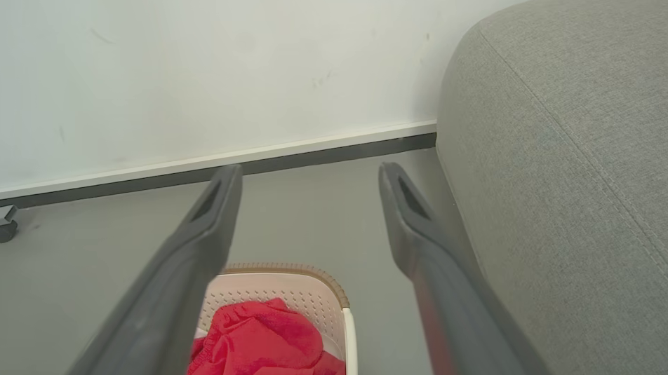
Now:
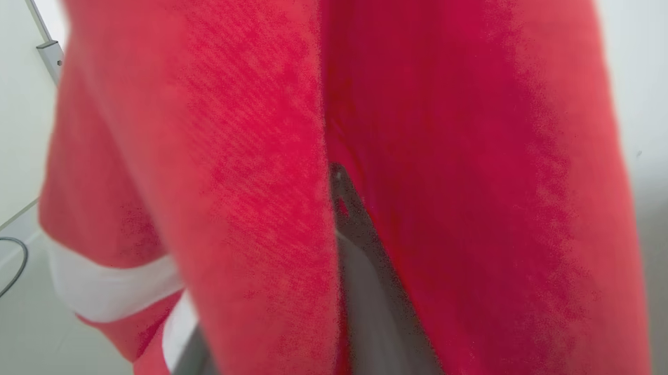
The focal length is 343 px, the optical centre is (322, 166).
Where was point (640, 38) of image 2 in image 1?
out of view
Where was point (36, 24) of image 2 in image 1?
out of view
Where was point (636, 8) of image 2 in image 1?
out of view
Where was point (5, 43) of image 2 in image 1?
out of view
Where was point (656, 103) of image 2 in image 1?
out of view
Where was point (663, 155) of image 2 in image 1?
[446, 40]
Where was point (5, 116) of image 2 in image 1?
out of view
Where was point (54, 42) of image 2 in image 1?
out of view
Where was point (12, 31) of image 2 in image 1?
out of view
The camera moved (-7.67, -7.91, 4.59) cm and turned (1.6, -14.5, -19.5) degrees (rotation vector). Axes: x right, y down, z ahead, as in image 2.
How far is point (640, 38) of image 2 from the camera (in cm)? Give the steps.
Match in image 1: out of view, so can't triangulate
Depth ≈ 40.8 cm
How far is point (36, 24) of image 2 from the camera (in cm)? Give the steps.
Match in image 1: out of view, so can't triangulate
Depth ≈ 72.6 cm
